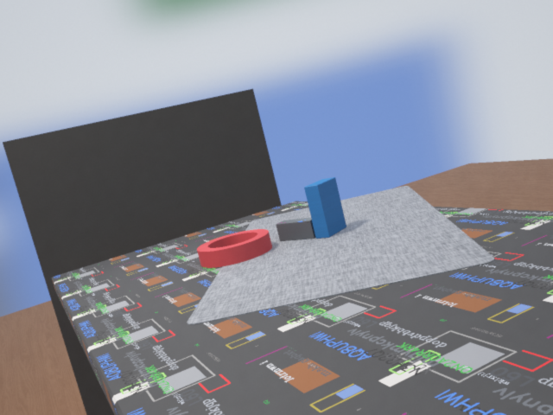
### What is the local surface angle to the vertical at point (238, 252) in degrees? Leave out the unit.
0

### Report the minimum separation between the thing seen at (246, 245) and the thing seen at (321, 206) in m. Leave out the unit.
0.066

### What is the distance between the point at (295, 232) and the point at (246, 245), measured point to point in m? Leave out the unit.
0.089

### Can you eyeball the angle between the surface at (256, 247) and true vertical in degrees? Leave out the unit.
0

